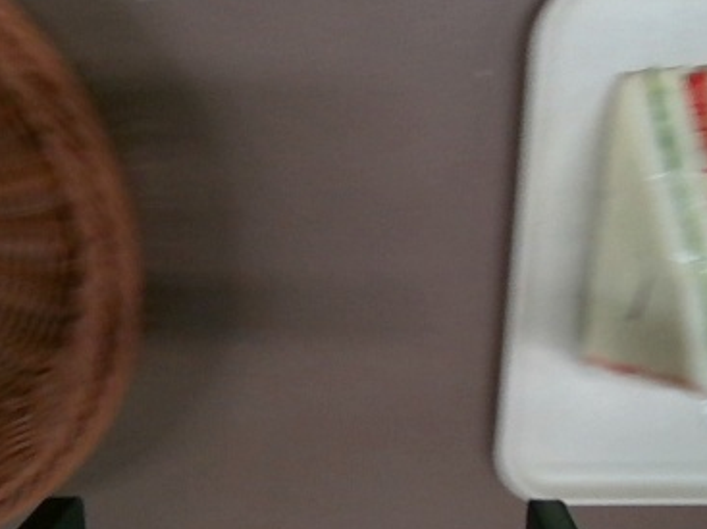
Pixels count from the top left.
For this image, determine the depth of the point at (176, 526).
[1] 141.8 cm [2] 93.6 cm [3] 61.8 cm [4] 40.7 cm
Answer: 4
Tell me the distance from the camera to the sandwich seen at (694, 231).
[1] 15.9 cm [2] 3.9 cm [3] 31.8 cm [4] 7.9 cm
Answer: 3
Depth estimate for the point at (636, 189), please.
[1] 70.7 cm [2] 34.4 cm
Answer: 2
Is distance camera to the point at (517, 245) smaller than 19 cm?
[1] No [2] Yes
Answer: 1
